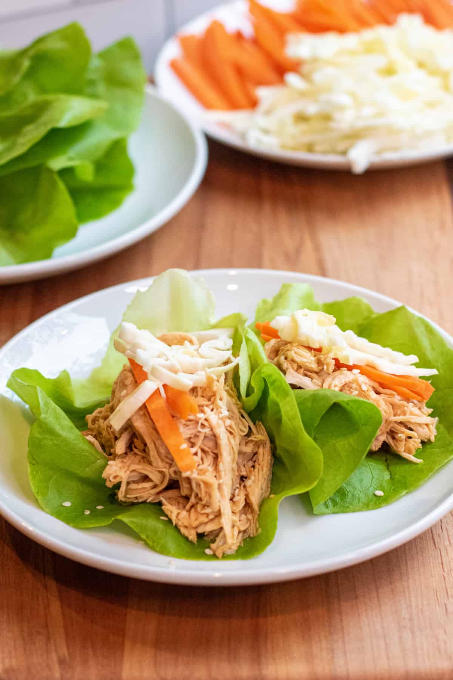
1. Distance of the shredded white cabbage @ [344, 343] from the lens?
53.6 centimeters
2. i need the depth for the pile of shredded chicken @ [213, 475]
49.5 centimeters
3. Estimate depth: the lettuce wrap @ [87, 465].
51.5 centimeters
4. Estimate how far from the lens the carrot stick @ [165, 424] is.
49.9 centimeters
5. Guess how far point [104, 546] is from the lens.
48.2 centimeters
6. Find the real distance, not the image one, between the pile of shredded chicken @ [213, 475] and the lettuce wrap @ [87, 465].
6.1 centimeters
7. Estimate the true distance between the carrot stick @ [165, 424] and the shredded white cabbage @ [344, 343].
9.7 centimeters
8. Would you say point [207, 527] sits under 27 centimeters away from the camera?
no
